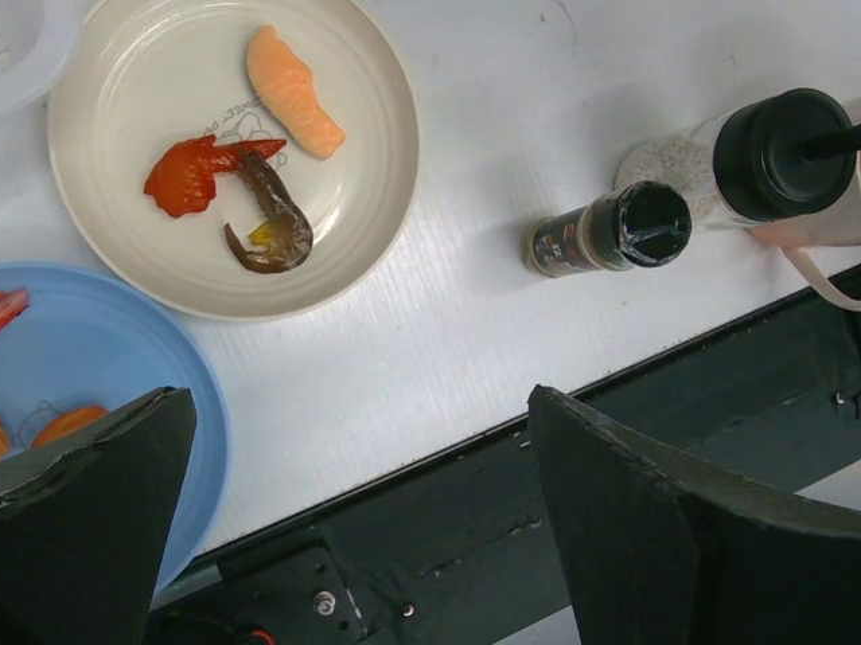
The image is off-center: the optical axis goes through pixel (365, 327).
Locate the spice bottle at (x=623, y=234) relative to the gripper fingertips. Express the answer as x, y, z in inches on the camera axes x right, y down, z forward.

(4.8, -2.4, 4.7)

